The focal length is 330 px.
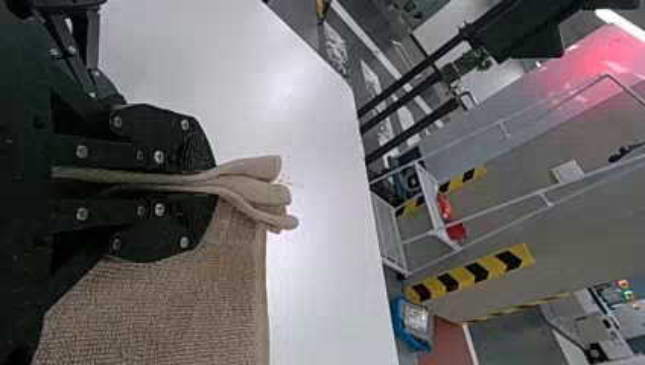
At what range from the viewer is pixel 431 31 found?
23.638ft

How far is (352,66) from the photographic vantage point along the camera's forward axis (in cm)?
386.5

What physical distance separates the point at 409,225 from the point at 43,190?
7.855 ft

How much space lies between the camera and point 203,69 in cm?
41.0

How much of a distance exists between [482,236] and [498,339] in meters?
1.90

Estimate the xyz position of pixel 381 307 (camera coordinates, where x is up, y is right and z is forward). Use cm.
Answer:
(-16.6, 7.0, 43.0)

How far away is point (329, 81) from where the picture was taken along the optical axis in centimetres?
70.4

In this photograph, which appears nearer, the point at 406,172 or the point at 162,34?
the point at 162,34

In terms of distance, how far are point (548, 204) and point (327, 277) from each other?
5.573 feet

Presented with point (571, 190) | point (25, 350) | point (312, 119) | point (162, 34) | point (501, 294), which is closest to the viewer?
point (25, 350)

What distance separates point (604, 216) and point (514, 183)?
48.2cm

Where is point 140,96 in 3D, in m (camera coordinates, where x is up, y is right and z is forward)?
(0.082, -0.181, 0.318)

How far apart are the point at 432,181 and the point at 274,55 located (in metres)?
1.83

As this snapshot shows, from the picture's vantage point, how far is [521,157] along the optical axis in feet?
6.74

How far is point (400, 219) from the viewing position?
8.095 feet

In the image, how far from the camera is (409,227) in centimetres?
237.4

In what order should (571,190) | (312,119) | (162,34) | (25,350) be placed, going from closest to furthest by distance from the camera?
(25,350) → (162,34) → (312,119) → (571,190)

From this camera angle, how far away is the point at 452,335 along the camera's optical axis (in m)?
2.48

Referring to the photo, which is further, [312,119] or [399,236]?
[399,236]

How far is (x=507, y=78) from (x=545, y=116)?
8097mm

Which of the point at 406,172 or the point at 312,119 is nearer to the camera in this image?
the point at 312,119

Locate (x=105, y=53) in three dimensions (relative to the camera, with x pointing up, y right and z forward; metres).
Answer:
(0.121, -0.211, 0.311)

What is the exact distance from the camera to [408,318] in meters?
1.88
